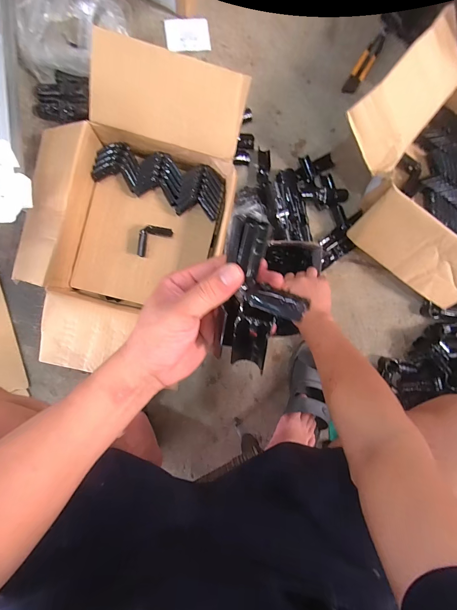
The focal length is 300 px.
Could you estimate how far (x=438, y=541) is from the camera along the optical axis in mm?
245

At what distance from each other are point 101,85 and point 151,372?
21.05 inches

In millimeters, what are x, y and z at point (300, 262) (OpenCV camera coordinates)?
(161, -96, 671)

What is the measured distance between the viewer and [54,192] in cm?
55.4

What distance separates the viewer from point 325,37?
0.747 metres

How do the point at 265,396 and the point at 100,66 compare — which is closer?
the point at 100,66

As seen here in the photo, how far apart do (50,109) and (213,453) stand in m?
0.841

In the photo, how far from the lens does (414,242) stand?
624 millimetres

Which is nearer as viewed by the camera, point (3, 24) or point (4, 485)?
point (4, 485)

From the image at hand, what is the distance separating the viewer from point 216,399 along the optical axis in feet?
2.308

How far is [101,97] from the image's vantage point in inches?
20.92

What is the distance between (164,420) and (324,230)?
1.900 ft

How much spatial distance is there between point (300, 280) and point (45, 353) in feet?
1.625

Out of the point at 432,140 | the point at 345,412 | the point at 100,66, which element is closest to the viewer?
the point at 345,412

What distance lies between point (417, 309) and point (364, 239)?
0.764ft

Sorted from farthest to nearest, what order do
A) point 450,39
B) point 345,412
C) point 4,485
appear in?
point 450,39 → point 345,412 → point 4,485

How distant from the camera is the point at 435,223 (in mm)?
587

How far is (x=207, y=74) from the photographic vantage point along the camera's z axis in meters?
0.528

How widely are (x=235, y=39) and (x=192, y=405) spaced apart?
87.4 centimetres

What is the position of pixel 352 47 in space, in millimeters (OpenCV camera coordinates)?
(310, -641, 749)

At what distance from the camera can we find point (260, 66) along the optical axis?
72.1 centimetres

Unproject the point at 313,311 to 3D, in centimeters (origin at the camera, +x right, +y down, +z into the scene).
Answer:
(15.4, 1.1, 54.3)

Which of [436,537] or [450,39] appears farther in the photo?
[450,39]
